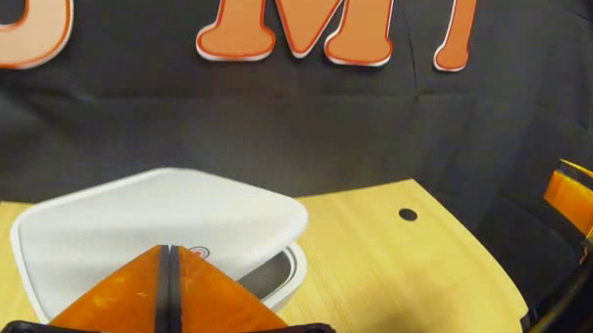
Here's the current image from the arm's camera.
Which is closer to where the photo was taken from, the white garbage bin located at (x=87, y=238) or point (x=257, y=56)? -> the white garbage bin located at (x=87, y=238)
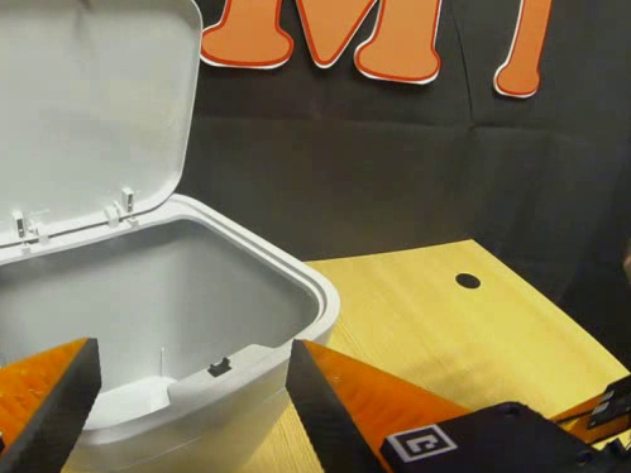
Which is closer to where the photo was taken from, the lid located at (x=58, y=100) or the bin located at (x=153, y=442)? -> the bin
